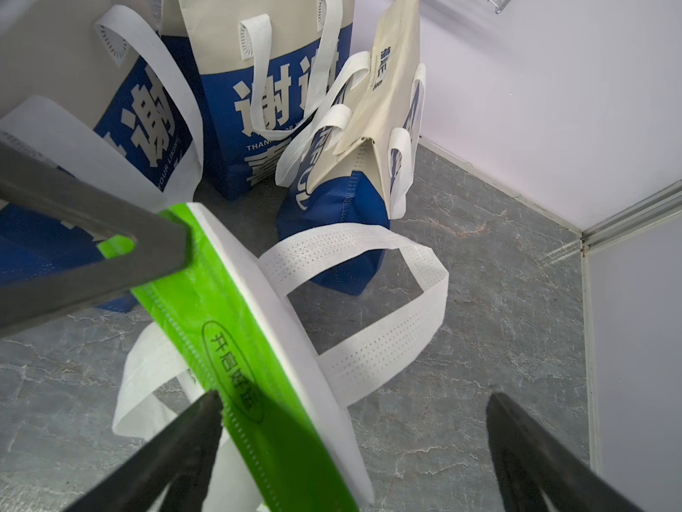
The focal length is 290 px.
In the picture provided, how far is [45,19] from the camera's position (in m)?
0.158

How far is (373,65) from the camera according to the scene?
24.9 centimetres

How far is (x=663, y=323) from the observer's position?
45.7 cm

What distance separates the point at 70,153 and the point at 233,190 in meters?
0.231

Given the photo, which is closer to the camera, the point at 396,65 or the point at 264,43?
the point at 396,65

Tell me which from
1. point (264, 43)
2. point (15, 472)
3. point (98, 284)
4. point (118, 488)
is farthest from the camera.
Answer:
point (15, 472)

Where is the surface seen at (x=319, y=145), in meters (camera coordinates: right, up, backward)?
(-0.021, 0.100, -0.277)

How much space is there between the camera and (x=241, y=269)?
0.112m

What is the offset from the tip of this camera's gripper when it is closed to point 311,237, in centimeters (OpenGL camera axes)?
(-2.0, 5.8, -5.9)

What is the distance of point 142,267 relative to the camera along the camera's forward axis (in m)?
0.094

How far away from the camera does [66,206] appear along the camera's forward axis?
86 mm

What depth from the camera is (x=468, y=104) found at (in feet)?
1.669

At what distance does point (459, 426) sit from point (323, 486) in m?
0.351

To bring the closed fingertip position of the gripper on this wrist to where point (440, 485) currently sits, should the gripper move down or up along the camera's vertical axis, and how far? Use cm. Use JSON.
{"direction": "down", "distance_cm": 20.7}

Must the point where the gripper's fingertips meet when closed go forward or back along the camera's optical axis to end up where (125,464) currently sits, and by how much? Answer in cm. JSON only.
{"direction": "back", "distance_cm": 2.7}

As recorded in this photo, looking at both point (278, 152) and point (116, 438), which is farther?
point (278, 152)

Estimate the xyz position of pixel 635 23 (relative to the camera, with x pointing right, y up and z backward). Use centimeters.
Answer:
(37.7, 27.7, -34.4)

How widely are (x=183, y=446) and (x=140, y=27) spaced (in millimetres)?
246

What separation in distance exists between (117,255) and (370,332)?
0.111 m

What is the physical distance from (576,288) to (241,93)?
63.0 centimetres

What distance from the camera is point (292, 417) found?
0.100 metres

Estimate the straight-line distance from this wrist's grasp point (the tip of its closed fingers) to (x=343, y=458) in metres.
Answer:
0.016

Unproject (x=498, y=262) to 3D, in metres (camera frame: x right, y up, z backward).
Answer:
(0.283, -0.010, -0.502)

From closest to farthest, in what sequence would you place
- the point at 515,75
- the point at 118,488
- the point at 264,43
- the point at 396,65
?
the point at 118,488 < the point at 396,65 < the point at 264,43 < the point at 515,75

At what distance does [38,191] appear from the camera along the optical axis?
82 millimetres

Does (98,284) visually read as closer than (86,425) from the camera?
Yes

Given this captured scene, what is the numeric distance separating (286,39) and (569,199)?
0.593 metres
